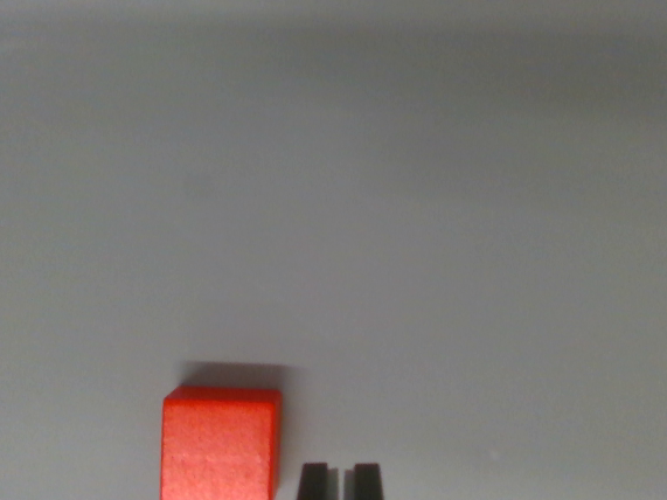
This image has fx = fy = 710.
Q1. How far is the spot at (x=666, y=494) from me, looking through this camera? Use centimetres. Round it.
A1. 29 centimetres, roughly.

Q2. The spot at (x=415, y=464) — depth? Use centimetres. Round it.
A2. The camera is 30 centimetres from the spot at (x=415, y=464).

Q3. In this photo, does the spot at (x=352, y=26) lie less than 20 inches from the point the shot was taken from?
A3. yes

